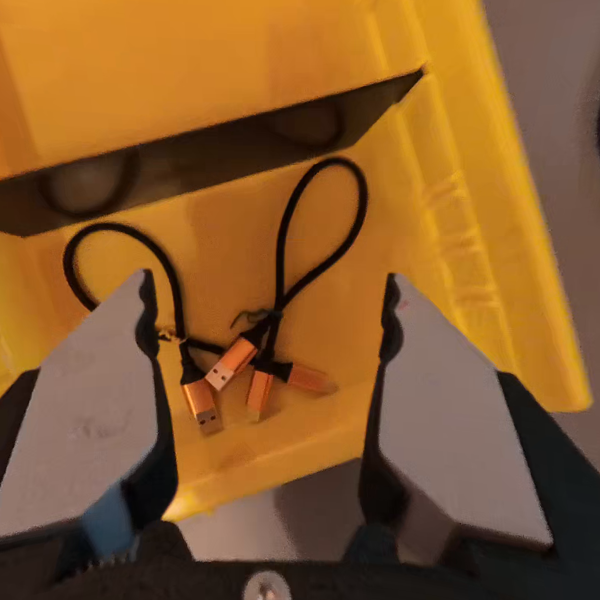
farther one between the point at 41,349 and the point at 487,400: point at 41,349
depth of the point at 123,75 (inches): 9
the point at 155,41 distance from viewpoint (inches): 9
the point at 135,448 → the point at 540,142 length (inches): 11
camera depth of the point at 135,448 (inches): 3
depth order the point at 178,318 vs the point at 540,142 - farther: point at 540,142
